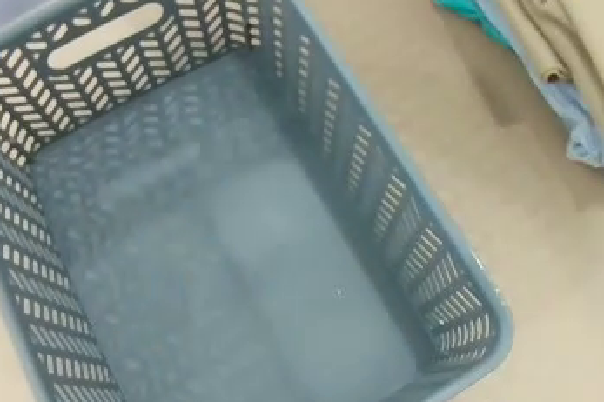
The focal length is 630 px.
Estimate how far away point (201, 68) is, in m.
0.478
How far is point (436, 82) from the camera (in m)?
0.469
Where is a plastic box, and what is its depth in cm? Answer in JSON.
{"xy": [232, 275], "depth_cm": 42.6}
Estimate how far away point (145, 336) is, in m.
0.414
